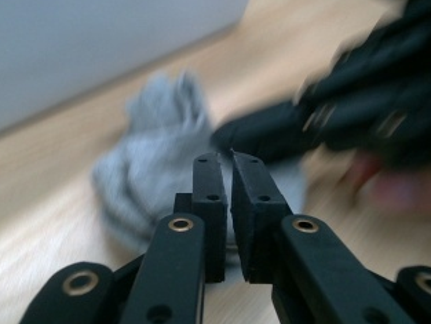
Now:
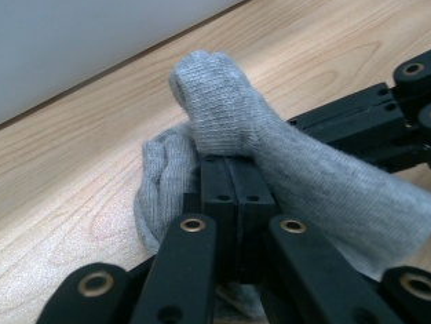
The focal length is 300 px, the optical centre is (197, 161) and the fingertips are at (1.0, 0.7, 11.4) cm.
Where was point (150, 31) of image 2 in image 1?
[149, 50]
